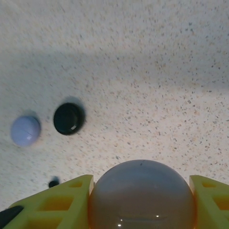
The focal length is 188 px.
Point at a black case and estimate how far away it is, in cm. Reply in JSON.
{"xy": [68, 118], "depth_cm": 26.9}
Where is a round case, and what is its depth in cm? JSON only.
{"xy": [141, 201], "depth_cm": 7.3}
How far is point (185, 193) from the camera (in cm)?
7.7
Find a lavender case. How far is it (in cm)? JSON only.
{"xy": [26, 131], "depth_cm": 29.0}
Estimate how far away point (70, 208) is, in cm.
6.2
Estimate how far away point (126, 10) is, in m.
0.280
